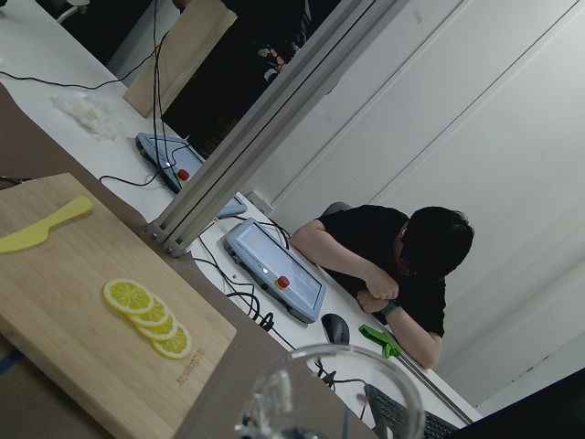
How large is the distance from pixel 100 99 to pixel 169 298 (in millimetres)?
688

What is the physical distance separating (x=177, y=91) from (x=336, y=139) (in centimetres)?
133.0

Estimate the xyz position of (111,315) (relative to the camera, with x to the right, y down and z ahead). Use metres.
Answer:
(-0.199, 0.106, 0.464)

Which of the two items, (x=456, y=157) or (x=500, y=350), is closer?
(x=500, y=350)

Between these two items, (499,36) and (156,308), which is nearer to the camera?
(156,308)

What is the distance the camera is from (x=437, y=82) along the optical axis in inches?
90.86

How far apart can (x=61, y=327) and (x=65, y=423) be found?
89 mm

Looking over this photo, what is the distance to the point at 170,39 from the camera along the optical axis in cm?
117.9

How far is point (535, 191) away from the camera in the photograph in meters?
2.373

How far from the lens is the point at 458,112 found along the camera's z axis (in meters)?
2.329

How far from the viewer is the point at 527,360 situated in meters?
2.011

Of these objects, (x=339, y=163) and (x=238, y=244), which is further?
(x=339, y=163)

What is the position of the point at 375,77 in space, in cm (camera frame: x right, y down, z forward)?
(45.5, -78.5, 235.7)

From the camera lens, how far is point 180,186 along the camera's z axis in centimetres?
98.3

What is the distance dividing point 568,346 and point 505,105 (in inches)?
49.19

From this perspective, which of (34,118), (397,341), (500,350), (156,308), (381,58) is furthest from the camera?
(381,58)

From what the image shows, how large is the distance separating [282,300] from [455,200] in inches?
69.78

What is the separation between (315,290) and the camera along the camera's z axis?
44.82 inches

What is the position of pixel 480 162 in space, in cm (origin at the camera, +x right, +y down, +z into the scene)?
(105.1, -31.4, 237.9)

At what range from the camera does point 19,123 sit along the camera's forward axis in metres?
0.624

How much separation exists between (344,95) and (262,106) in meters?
1.949

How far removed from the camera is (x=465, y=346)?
237.3 centimetres

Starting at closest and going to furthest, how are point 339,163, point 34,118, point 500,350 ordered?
point 34,118 → point 500,350 → point 339,163
